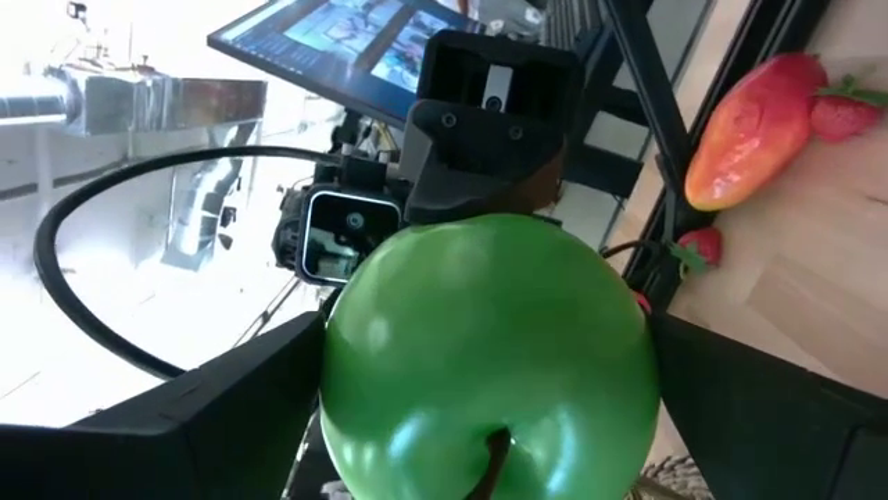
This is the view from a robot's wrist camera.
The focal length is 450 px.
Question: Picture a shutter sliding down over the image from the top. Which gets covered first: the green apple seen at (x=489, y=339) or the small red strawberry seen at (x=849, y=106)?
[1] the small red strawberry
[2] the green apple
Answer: 1

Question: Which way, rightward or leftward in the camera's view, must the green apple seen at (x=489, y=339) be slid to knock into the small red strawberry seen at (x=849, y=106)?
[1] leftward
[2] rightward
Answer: 2

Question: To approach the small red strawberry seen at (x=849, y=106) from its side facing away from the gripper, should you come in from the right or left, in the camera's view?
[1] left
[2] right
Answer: 2

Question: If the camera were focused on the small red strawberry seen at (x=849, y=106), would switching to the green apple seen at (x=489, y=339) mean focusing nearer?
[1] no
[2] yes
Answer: 2

